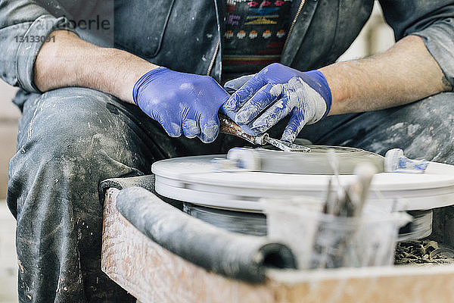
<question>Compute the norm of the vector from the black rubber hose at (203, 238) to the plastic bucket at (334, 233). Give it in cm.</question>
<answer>15.8 cm</answer>
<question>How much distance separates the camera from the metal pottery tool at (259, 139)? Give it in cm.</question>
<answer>127.3 cm</answer>
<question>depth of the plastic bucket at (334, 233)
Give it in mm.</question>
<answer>888 mm</answer>
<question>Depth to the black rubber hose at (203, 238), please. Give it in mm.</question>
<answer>916 mm</answer>
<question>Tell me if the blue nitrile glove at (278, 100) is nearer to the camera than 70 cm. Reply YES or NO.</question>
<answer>NO</answer>
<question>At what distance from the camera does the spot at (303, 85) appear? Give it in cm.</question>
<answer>132.4 cm</answer>
